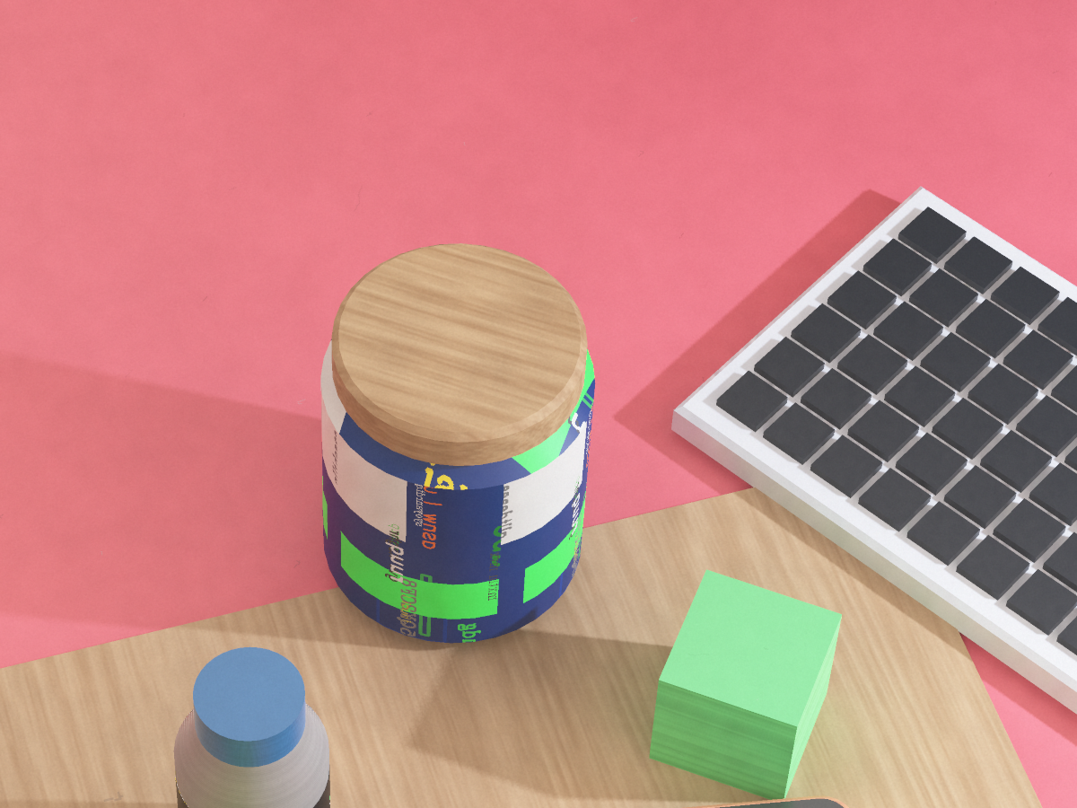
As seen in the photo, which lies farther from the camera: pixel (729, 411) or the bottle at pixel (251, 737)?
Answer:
Pixel (729, 411) is farther.
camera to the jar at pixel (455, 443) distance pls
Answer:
Depth: 96.4 cm.
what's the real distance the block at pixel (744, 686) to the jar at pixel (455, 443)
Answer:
My estimate is 11.1 cm.
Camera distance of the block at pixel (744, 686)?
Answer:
Approximately 98.8 cm.
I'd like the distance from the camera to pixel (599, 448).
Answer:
109.5 cm or so.
